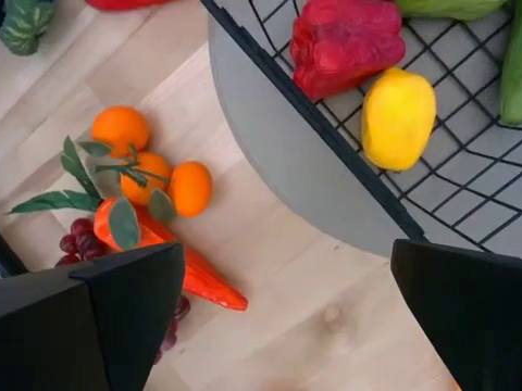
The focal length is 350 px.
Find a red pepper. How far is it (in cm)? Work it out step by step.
Location: (348, 43)
Edges: (290, 49), (404, 49)
Size in pixels = 404 - 290 = 114 px
Physical size ≈ 7.8 cm
Distance = focal length × physical size / size in pixels = 350 × 7.8 / 114 = 23.9 cm
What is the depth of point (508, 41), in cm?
26.0
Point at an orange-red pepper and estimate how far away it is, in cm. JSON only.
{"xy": [202, 282], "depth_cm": 28.7}
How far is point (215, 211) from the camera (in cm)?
30.3
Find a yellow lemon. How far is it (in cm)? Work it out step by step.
Location: (398, 115)
Edges: (383, 168), (410, 73)
Size in pixels = √((410 - 383)² + (168 - 73)²) = 99 px
Physical size ≈ 6.6 cm
Distance = focal length × physical size / size in pixels = 350 × 6.6 / 99 = 23.3 cm
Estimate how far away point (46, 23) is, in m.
0.291
